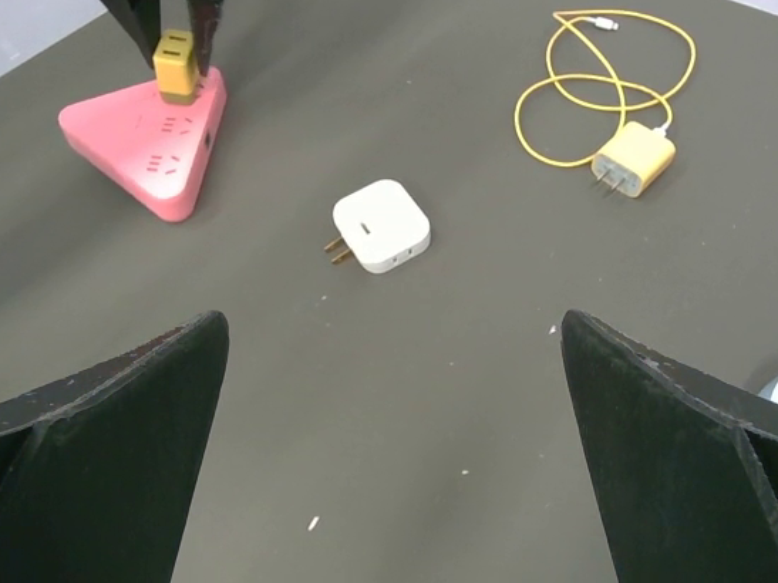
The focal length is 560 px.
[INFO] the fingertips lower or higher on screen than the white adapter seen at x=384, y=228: lower
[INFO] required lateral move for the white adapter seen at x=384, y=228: left
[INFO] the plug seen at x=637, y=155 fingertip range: 12.5 in
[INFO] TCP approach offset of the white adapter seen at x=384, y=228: 7.4 in
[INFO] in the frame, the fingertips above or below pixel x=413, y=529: above
